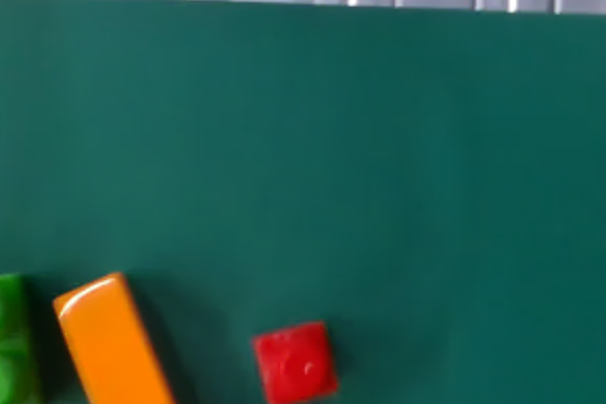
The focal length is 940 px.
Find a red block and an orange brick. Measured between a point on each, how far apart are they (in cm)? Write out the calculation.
Red block: at (291, 350), depth ≈ 40.2 cm
Orange brick: at (111, 350), depth ≈ 39.7 cm
Difference across the image ≈ 7.6 cm
Depth difference = 40.2 − 39.7 = 0.5 cm
Total distance = √(difference across the image² + depth difference²) = √(7.6² + 0.5²) = 7.6 cm
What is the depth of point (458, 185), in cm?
43.1
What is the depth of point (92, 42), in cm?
42.2
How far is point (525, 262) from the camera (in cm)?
43.4
